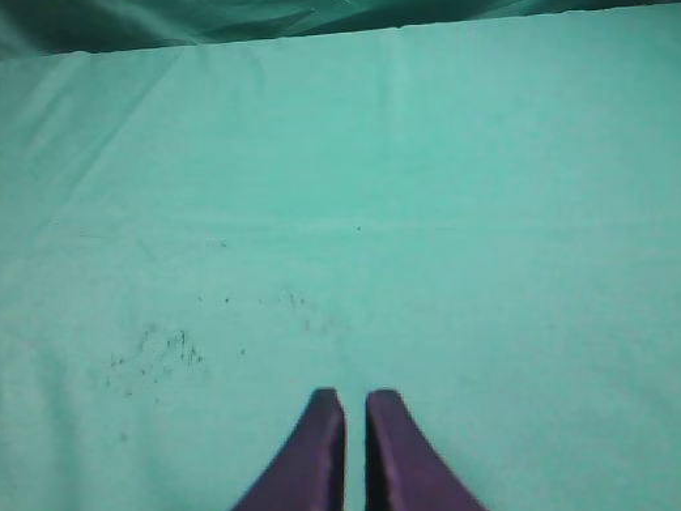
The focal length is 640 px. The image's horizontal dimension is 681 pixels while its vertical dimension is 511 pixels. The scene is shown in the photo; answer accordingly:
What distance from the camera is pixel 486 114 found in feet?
1.55

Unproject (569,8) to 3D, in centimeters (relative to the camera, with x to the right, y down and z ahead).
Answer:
(22.0, -23.8, 61.2)

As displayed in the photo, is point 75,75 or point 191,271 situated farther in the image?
point 75,75

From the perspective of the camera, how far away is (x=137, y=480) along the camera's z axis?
0.28 m

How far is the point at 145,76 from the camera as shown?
0.64m

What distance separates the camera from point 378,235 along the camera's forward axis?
0.38m

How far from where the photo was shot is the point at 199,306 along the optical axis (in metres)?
0.36

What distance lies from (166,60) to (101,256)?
1.067ft

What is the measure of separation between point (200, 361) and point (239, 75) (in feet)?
1.18

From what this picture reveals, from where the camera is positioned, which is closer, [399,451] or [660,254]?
[399,451]

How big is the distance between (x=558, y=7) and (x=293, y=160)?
13.06 inches

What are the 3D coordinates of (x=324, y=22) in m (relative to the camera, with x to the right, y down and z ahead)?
(-0.016, -0.242, 0.666)

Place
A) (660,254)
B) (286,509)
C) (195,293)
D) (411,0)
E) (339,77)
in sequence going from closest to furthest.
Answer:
(286,509) → (660,254) → (195,293) → (339,77) → (411,0)

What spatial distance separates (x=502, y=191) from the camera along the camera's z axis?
1.296ft

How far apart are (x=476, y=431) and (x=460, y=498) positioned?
0.20m

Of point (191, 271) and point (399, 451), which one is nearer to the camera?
point (399, 451)

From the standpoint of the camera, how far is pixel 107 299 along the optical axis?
1.221 feet

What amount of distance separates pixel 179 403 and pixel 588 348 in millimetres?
190

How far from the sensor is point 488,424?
268mm

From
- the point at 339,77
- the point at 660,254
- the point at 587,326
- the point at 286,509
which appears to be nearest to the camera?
the point at 286,509

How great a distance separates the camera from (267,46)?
65.2cm

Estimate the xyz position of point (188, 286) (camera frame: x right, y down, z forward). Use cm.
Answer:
(-8.7, 1.8, 37.1)

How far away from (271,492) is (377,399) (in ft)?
0.10
